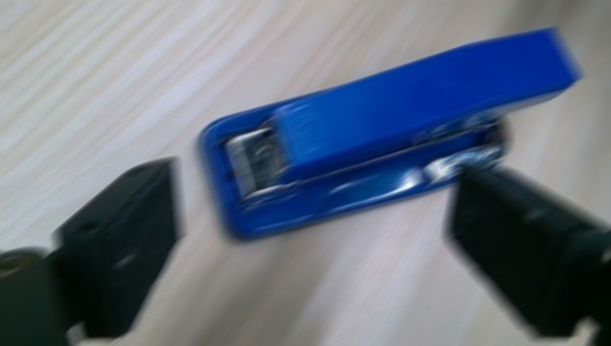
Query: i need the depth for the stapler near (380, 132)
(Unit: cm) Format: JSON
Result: {"answer_cm": 11.8}
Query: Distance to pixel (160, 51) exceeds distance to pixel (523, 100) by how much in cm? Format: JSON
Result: {"answer_cm": 2.9}
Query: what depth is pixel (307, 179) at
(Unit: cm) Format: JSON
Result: {"answer_cm": 13.2}
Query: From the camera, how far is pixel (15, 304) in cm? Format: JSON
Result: {"answer_cm": 5.3}
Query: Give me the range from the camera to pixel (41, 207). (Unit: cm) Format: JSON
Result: {"answer_cm": 12.5}
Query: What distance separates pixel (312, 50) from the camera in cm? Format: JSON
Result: {"answer_cm": 17.4}
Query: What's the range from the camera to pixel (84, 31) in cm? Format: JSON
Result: {"answer_cm": 15.0}
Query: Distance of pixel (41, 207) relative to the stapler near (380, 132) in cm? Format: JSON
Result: {"answer_cm": 12.3}
